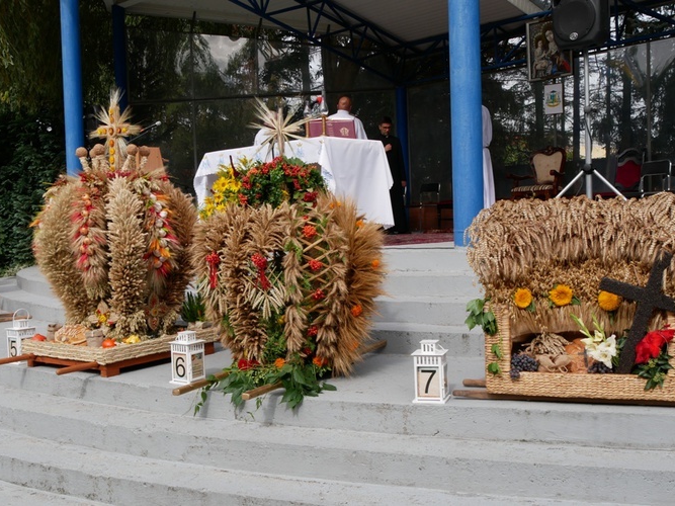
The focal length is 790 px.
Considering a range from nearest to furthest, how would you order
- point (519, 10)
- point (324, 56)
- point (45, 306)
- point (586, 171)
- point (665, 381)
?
point (665, 381), point (586, 171), point (45, 306), point (519, 10), point (324, 56)

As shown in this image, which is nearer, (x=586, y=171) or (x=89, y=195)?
(x=89, y=195)

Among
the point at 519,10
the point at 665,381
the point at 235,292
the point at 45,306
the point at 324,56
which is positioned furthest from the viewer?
the point at 324,56

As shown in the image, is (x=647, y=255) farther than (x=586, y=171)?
No

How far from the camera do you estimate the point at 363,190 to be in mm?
7014

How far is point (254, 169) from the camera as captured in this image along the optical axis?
434cm

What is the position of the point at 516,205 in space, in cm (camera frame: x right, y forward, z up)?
(88, 390, 23)

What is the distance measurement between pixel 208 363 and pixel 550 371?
89.7 inches

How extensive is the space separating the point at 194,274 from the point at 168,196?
1.79ft

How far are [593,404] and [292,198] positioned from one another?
1.87 meters

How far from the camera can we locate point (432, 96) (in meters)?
13.9

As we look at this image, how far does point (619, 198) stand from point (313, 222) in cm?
154

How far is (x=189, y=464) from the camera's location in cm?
387

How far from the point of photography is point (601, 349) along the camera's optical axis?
3.59 metres

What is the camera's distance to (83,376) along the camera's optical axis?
481 centimetres

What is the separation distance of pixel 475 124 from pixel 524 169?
21.6 feet

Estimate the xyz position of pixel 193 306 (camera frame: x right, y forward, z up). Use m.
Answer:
(-1.04, 5.74, -0.39)

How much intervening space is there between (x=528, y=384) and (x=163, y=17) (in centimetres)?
1105

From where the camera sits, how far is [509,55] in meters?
12.2

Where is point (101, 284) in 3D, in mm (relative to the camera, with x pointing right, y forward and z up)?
(-1486, 4997, -201)

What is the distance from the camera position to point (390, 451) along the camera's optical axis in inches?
136

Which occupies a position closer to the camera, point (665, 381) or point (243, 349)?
point (665, 381)

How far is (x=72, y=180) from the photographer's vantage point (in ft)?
17.1
